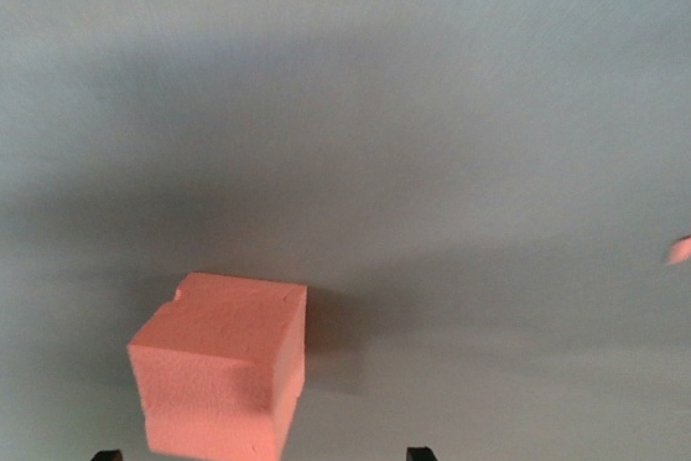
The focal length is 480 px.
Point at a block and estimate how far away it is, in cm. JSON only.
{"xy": [216, 360], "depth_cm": 18.6}
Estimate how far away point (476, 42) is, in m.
0.173
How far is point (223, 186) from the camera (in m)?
0.220
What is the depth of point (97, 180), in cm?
23.3
